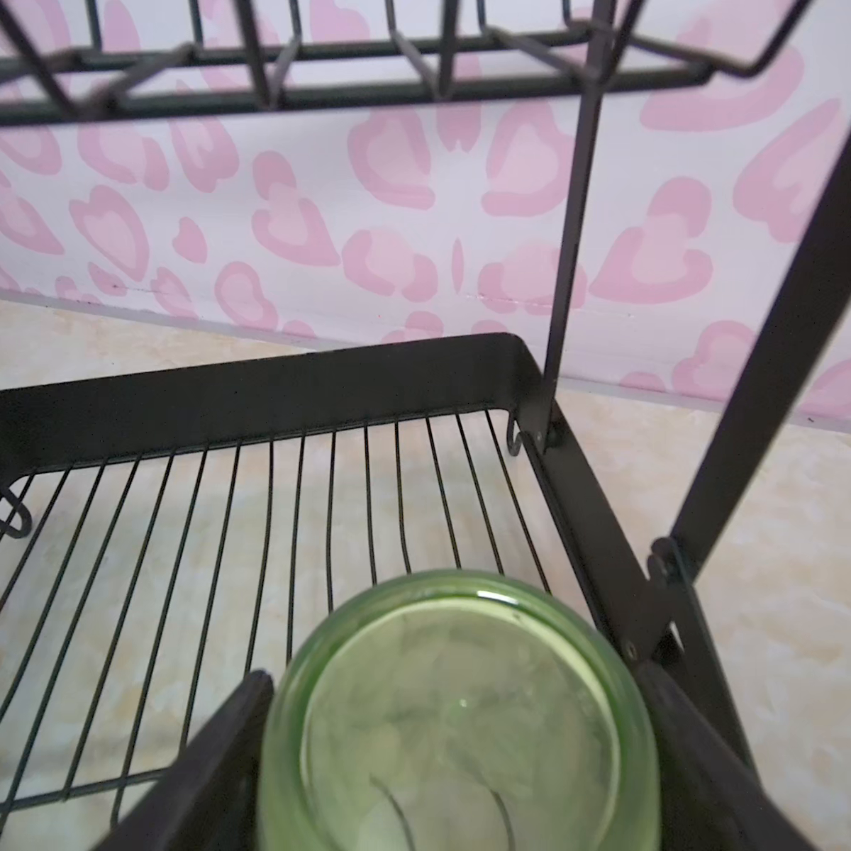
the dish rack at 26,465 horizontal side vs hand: Left.
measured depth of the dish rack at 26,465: 251 mm.
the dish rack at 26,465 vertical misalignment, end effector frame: 41 mm down.
